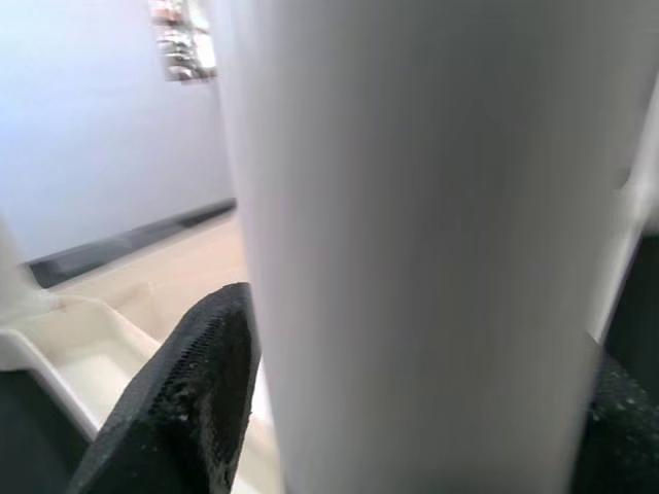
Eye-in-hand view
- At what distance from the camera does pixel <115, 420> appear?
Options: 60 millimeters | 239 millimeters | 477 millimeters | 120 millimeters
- 60 millimeters
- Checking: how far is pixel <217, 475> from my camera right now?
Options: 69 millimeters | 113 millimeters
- 69 millimeters
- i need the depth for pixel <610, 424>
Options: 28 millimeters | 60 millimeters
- 60 millimeters
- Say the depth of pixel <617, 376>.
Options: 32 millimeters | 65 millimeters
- 65 millimeters
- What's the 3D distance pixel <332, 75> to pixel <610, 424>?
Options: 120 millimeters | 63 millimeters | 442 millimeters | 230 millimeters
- 63 millimeters
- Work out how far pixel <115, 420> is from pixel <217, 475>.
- 20 millimeters
